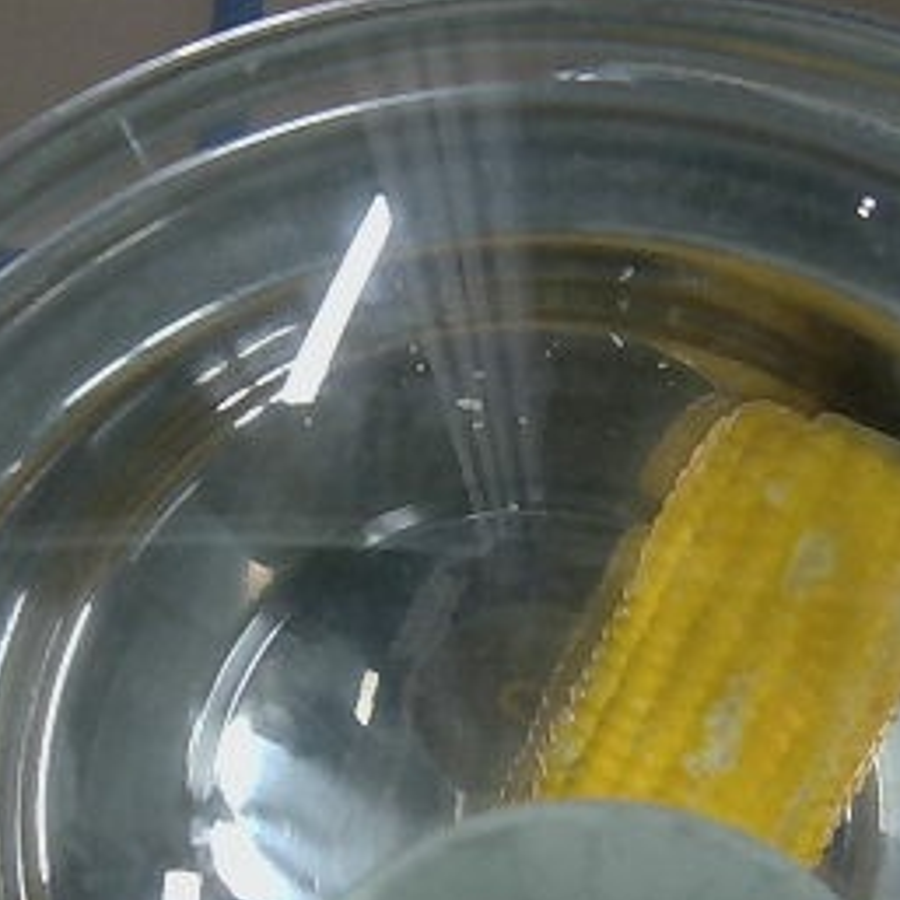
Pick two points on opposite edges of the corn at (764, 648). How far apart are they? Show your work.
Actual span ≈ 5.0 cm
Endpoints: (628, 573), (895, 720)
Span in pixels = √((895 - 628)² + (720 - 573)²) = 305 px
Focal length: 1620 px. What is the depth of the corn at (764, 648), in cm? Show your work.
Distance = focal length · actual span / span in pixels = 1620 · 5.0 / 305 = 26.6 cm
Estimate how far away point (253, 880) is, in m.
0.30
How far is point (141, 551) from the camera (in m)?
0.27
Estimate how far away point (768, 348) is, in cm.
24.0
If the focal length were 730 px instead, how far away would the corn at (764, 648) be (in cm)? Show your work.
Distance = focal length · actual span / span in pixels = 730 · 5.0 / 305 = 12.0 cm
